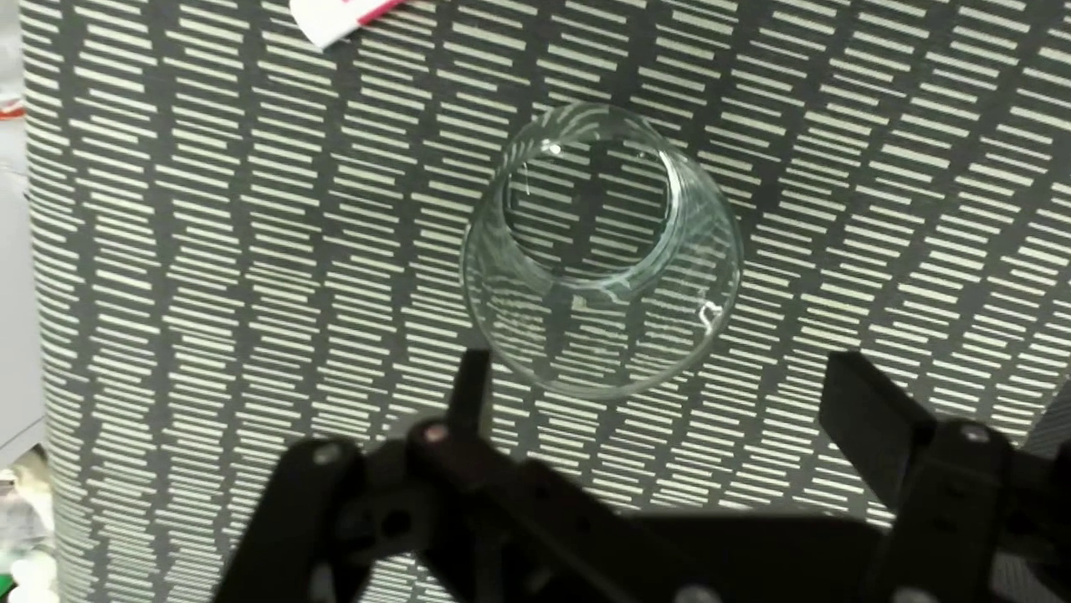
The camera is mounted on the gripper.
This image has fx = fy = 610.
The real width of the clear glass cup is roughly 119 millimetres.
